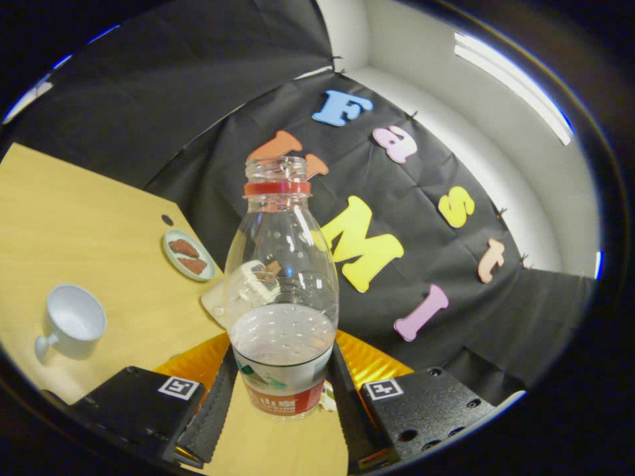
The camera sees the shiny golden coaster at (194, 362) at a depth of 8.0 centimetres.
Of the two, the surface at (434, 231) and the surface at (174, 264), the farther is the surface at (434, 231).
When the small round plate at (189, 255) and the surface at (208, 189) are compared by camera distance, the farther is the surface at (208, 189).
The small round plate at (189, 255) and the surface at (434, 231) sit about 103.5 centimetres from each other.
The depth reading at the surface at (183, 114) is 70.9 centimetres.
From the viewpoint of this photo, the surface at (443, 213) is 97.4 centimetres away.
